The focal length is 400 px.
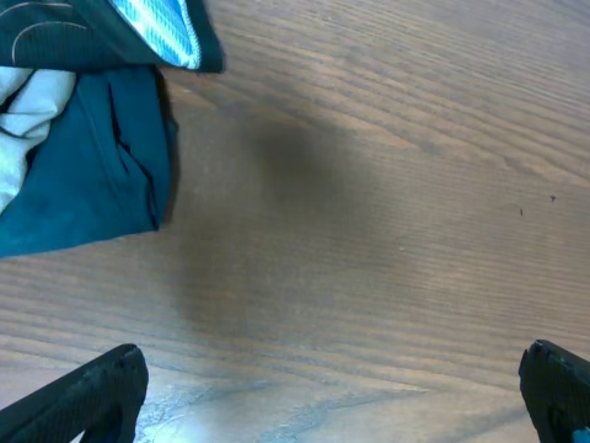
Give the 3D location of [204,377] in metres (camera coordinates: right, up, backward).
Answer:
(-0.054, -0.095, -0.249)

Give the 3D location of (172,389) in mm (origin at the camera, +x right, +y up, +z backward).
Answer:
(-72, -100, -245)

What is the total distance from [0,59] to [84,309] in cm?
13.7

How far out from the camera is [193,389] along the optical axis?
24.6 centimetres

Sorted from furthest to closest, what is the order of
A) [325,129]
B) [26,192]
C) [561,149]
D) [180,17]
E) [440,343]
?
[561,149] → [325,129] → [440,343] → [180,17] → [26,192]

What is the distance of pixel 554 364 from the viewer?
78 millimetres

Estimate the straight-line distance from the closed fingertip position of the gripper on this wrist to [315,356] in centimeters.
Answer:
17.6

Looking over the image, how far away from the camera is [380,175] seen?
30.3 centimetres

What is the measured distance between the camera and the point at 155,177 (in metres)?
0.244

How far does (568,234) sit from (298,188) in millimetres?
236

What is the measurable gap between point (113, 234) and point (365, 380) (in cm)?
18.0

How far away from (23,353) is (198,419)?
0.104m

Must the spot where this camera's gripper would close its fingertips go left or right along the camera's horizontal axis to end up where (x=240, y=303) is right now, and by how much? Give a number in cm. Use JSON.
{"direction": "left", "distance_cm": 4.3}

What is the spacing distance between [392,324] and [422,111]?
0.176 m

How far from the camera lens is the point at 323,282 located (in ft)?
0.902

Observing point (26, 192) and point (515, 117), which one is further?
point (515, 117)

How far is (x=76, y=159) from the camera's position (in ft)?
0.756

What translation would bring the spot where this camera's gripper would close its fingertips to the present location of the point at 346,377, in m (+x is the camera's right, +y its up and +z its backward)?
(0.025, -0.069, -0.166)

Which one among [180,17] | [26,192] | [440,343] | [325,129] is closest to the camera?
[26,192]

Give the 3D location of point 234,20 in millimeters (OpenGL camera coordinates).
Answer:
(-47, 157, -317)

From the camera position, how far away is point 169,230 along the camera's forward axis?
0.267 m

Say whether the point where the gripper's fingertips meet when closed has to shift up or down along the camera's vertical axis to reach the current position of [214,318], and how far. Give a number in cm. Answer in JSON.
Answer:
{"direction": "down", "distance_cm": 2.7}

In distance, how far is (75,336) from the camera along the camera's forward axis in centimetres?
24.4

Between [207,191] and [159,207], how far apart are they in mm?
42

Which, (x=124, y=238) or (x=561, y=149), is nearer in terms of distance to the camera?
(x=124, y=238)

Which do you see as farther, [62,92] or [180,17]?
[180,17]

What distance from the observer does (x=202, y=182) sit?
279 millimetres
